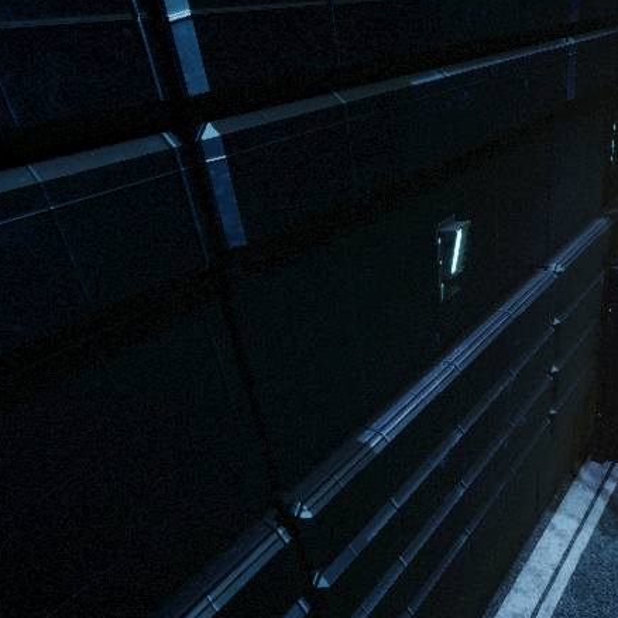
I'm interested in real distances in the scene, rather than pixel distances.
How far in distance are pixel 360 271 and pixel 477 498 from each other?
4.41 meters

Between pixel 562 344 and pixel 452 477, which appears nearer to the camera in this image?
pixel 452 477

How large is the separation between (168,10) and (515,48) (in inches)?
188

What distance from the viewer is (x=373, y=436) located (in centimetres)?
466

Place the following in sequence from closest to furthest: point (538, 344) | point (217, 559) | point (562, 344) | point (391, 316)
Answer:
point (217, 559) < point (391, 316) < point (538, 344) < point (562, 344)

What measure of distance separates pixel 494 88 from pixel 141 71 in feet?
13.3

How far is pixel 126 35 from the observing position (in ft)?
7.25

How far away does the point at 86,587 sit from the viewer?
8.82 ft

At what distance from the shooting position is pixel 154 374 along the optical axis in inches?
111

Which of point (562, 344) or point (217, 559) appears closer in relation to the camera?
point (217, 559)

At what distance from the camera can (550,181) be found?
7.25 metres

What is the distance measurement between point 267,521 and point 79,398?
7.04 feet

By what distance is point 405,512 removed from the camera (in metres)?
5.19

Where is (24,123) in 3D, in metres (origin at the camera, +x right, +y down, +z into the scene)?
(-1.28, -0.83, 1.93)

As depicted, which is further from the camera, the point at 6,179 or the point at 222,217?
the point at 222,217

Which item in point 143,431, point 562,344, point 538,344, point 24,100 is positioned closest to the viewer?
point 24,100

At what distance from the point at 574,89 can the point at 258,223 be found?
19.3 feet

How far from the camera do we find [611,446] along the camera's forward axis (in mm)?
11294

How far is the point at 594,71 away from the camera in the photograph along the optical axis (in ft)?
23.4

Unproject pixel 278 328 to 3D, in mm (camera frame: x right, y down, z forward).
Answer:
(-257, 157, 3584)

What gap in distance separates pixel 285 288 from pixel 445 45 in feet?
8.74

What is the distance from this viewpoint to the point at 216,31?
257cm

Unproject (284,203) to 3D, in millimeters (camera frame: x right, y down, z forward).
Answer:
(-186, -720, 3144)
